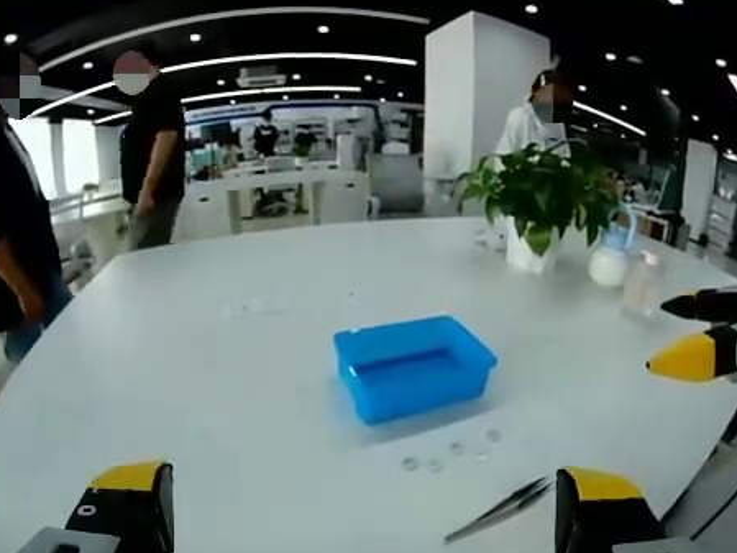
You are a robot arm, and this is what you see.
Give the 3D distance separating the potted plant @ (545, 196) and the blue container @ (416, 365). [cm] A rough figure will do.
about 45cm
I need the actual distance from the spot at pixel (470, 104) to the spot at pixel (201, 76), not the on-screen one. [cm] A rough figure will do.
about 421cm
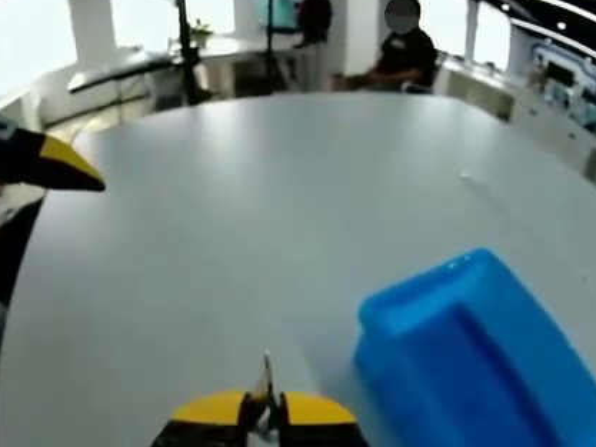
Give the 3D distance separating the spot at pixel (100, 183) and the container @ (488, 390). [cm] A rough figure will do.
about 29cm
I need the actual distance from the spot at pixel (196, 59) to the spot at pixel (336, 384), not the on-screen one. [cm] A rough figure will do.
about 86cm
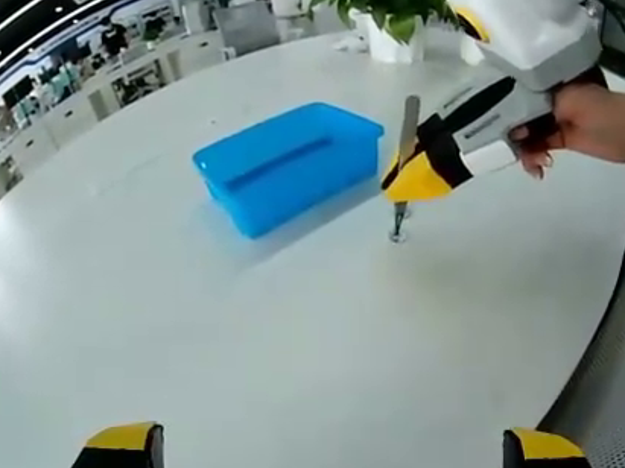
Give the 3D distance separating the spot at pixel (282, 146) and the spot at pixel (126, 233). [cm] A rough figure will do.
about 22cm
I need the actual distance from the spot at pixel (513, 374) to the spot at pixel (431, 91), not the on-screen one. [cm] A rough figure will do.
about 50cm
